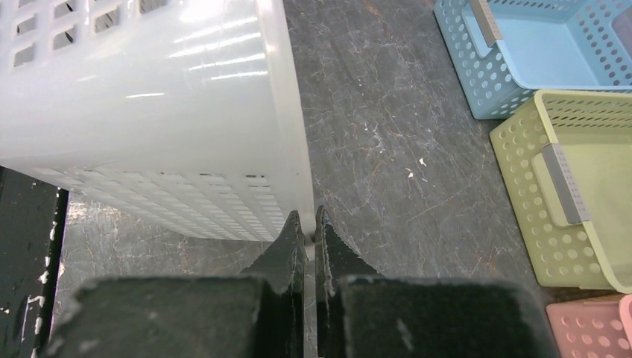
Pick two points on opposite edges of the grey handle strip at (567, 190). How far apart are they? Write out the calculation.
Real size ~ 7.9 cm
Opposite edges: (549, 144), (580, 222)
Size in pixels = sqrt((580 - 549)**2 + (222 - 144)**2) = 84 px
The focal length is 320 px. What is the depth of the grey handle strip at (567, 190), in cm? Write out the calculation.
Distance from the camera = focal length * real size / size in pixels = 320 * 7.9 / 84 = 30.1 cm
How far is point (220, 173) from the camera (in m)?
0.123
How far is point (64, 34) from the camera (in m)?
0.095
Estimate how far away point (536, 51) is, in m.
0.498
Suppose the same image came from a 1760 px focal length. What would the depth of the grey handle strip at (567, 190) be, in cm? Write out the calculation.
Distance from the camera = focal length * real size / size in pixels = 1760 * 7.9 / 84 = 165.5 cm
